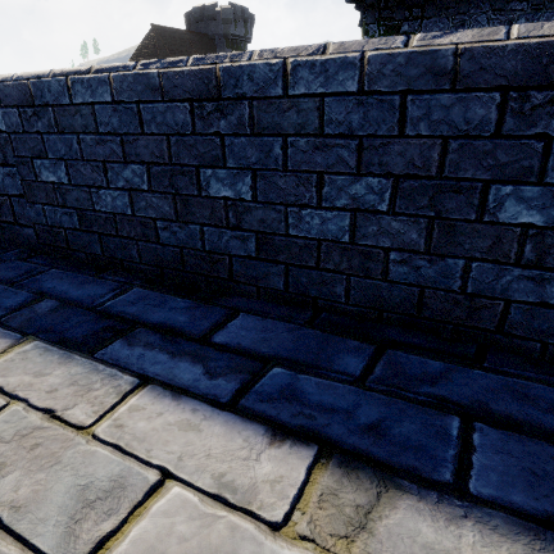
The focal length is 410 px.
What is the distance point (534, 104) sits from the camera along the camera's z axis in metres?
1.24

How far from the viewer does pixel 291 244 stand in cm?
175

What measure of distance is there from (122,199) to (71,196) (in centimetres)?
40

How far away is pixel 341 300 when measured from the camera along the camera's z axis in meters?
1.74

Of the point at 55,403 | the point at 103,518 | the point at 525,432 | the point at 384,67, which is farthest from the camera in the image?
the point at 384,67

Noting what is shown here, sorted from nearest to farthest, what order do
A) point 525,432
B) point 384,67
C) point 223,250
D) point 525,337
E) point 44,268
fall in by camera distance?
1. point 525,432
2. point 384,67
3. point 525,337
4. point 223,250
5. point 44,268

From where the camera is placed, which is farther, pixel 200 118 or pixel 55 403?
pixel 200 118

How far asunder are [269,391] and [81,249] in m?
1.66

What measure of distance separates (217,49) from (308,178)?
6758cm

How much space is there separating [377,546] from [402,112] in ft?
4.10

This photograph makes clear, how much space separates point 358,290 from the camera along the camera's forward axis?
169 cm

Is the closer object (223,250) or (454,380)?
(454,380)

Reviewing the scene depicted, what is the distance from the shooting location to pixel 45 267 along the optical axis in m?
2.34

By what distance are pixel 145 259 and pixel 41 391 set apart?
99 centimetres

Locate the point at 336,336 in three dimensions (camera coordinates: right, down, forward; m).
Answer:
(0.23, 0.24, 1.62)

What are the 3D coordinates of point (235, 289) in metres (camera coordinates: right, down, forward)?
(-0.20, 0.06, 1.98)

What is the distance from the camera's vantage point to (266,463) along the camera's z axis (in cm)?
105

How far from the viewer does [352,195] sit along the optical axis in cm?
156

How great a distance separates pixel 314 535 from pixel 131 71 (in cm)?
188

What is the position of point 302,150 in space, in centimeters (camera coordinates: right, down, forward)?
(9, -48, 159)

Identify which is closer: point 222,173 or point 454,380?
point 454,380

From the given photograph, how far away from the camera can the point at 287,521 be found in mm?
922

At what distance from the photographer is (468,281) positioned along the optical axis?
1487 mm
